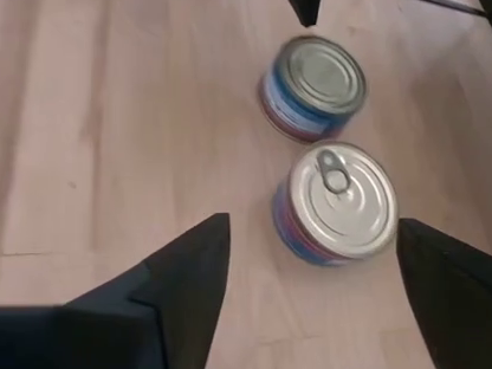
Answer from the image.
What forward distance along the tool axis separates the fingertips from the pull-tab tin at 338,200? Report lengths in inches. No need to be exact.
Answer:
~6 in.
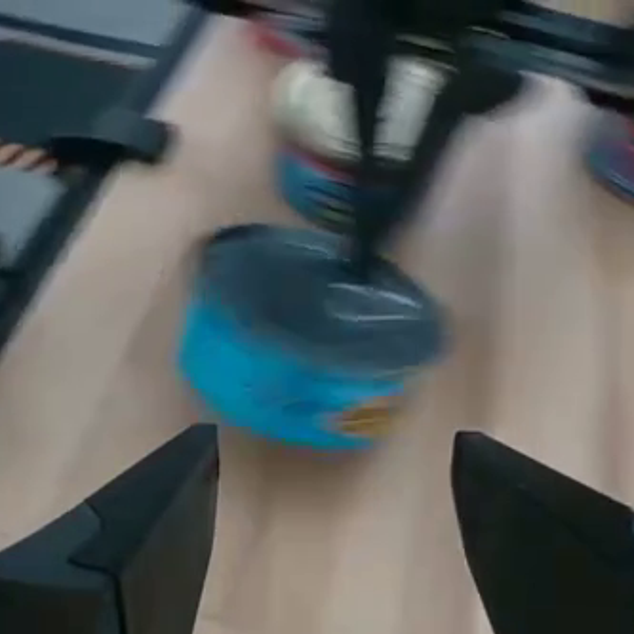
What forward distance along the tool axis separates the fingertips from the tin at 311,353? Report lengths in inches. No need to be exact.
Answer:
~3 in.
